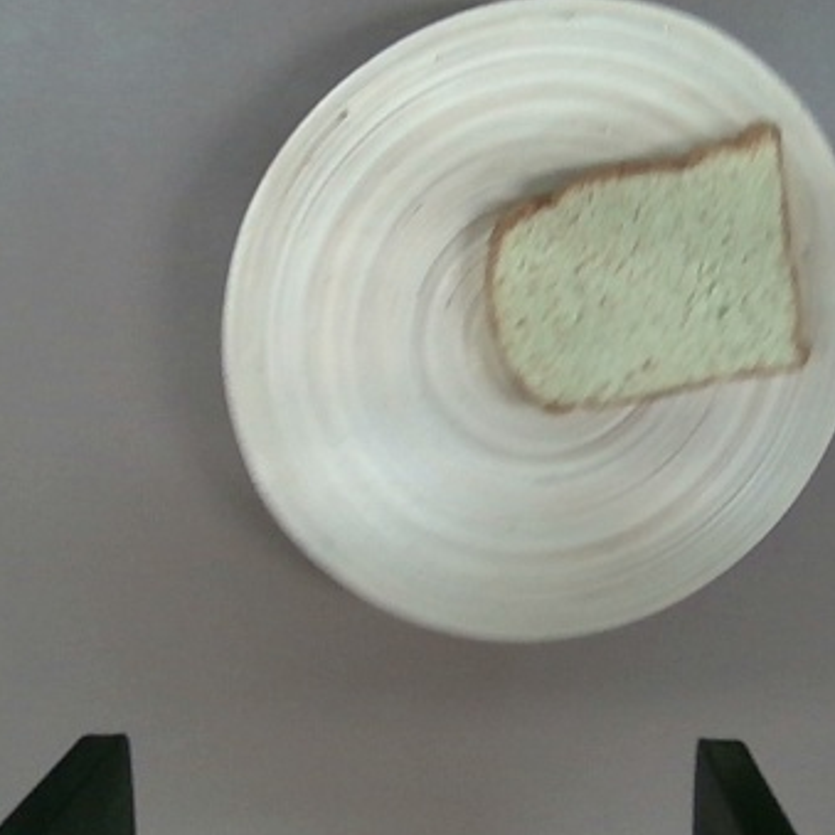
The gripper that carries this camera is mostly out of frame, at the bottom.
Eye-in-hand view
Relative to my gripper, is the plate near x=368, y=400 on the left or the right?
Left

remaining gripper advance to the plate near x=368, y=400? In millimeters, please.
296 mm

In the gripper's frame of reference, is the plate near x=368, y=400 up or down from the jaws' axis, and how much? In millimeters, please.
53 mm up

